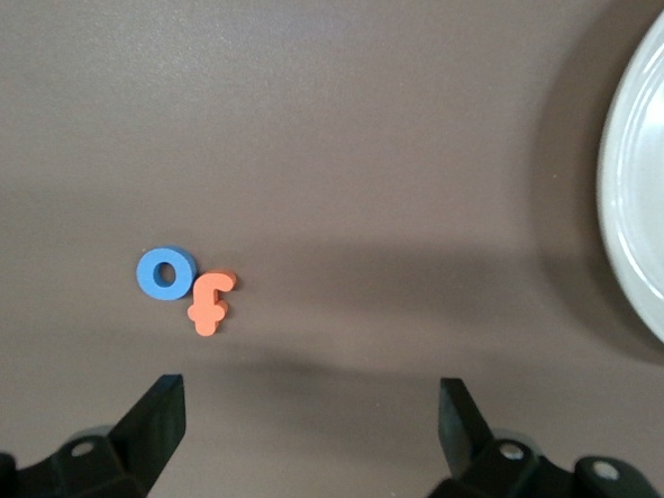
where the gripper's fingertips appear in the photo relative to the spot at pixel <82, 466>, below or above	above
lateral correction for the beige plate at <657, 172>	right
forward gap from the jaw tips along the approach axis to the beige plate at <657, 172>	35 mm
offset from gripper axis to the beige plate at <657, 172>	150 mm right, 81 mm up
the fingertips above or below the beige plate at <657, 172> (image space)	below
